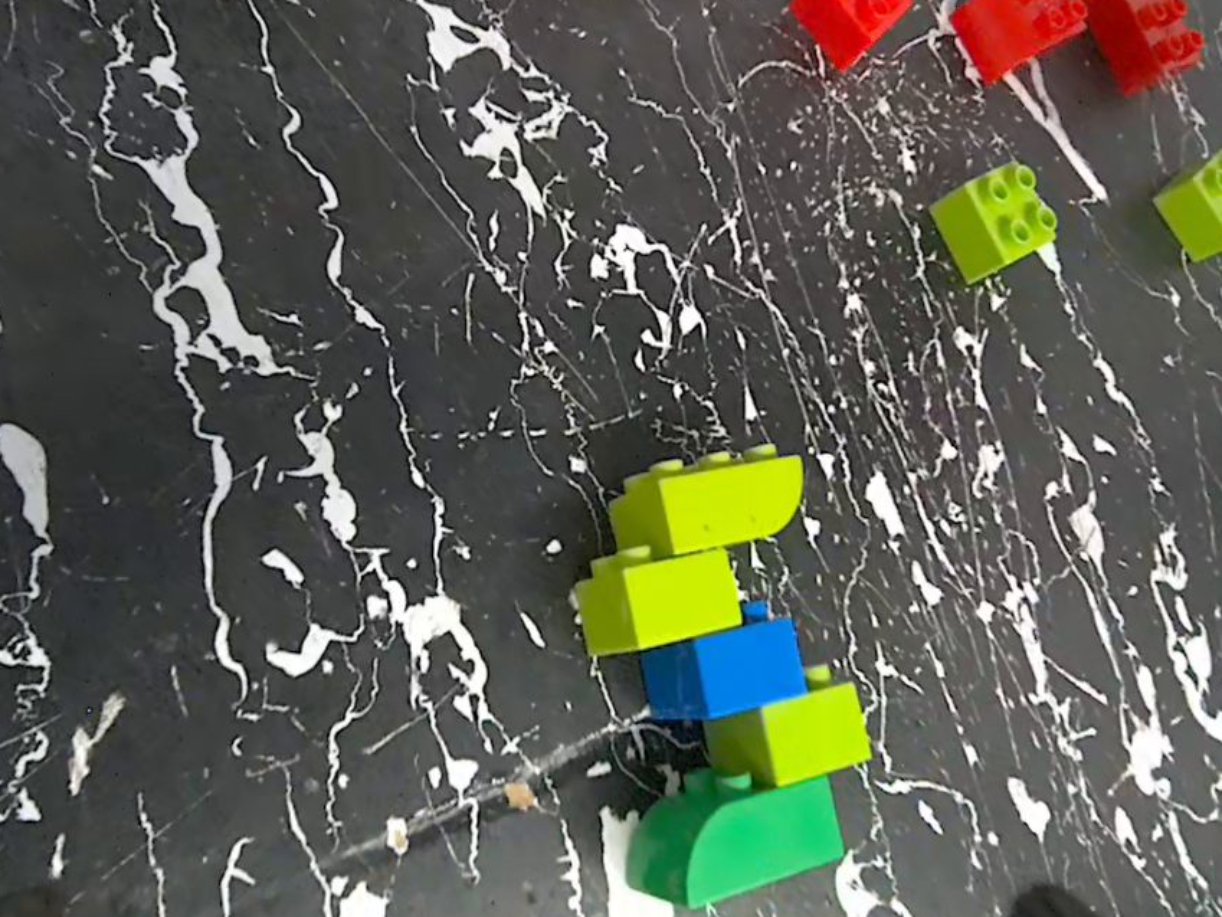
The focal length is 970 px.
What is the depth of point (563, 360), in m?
0.286
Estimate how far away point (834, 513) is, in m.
0.308
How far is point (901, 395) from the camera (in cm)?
33.2
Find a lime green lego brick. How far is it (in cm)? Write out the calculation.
Location: (710, 503)
Edges: (610, 517), (802, 487)
Apparent span = sqrt((802 - 610)**2 + (517 - 487)**2) = 194 px
Real span ~ 5.3 cm
Distance = focal length * real span / apparent span = 970 * 5.3 / 194 = 26.5 cm
